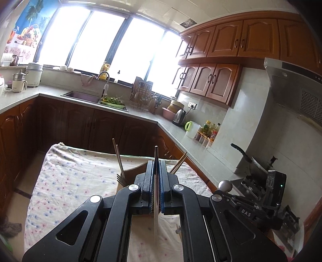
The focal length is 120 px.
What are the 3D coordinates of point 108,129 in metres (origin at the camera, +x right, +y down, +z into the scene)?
(-0.512, -0.025, 1.310)

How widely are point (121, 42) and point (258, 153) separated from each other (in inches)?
91.02

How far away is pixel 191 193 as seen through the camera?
0.233 feet

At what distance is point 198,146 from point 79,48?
7.158ft

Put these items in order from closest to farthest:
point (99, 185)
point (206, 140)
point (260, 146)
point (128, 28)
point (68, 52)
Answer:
point (99, 185), point (260, 146), point (206, 140), point (68, 52), point (128, 28)

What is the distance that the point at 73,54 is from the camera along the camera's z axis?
1.359 metres

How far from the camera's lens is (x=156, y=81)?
2015 millimetres

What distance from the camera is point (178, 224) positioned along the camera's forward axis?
1.137 ft

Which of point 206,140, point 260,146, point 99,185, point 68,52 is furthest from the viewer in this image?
point 68,52

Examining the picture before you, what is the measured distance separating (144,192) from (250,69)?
1257 millimetres

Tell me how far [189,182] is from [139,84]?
1393mm

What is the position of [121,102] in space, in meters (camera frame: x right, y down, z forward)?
(-0.421, -0.378, 1.496)

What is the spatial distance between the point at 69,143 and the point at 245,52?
1.982 meters

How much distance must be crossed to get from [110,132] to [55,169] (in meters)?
1.001

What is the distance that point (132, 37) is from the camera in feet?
5.128

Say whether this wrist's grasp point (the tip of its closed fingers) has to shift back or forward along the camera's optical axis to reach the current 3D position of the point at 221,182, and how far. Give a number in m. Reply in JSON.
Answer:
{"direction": "forward", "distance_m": 0.119}

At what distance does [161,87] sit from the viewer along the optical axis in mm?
2084

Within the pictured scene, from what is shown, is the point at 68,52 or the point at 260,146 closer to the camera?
the point at 260,146

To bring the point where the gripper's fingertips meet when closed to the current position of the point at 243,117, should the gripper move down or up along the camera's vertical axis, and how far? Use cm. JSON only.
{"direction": "up", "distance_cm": 16.0}

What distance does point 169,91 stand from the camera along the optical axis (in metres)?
2.151

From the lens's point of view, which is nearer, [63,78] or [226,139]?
[226,139]

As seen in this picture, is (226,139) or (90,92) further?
(90,92)

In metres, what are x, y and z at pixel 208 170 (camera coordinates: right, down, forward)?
(0.343, 0.241, 0.714)

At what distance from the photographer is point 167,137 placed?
1.193 meters

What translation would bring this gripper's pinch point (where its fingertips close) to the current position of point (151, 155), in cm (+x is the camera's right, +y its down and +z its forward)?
(-3.2, 23.5, 128.0)

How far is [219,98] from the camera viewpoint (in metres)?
1.034

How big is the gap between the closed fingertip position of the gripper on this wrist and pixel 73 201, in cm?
34.1
